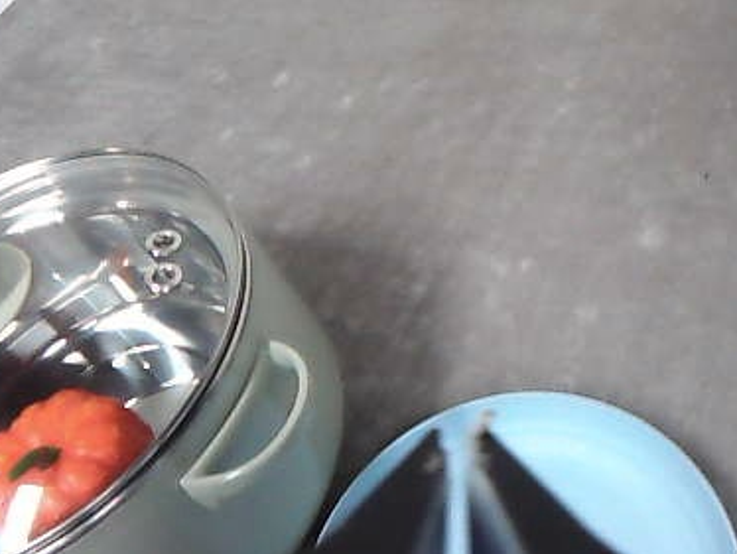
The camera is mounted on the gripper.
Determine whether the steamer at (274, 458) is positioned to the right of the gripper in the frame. no
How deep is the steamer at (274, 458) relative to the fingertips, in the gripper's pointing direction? 18.9 cm
